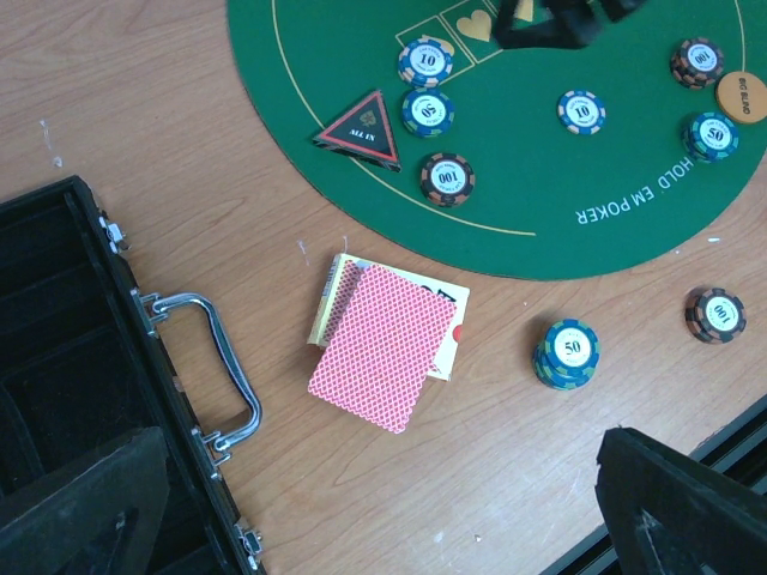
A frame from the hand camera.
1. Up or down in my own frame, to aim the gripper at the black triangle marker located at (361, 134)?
Up
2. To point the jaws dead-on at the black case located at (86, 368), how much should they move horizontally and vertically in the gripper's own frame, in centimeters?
Left: 18.6 centimeters / down: 9.7 centimeters
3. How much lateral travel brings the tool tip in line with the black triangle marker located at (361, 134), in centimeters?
Left: 1.6 centimeters
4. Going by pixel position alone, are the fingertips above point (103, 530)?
Yes
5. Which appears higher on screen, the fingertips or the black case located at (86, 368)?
The black case located at (86, 368)
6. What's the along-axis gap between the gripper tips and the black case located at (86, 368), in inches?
Roughly 6.8 inches
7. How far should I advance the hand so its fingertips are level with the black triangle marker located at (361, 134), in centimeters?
Roughly 29.1 centimeters
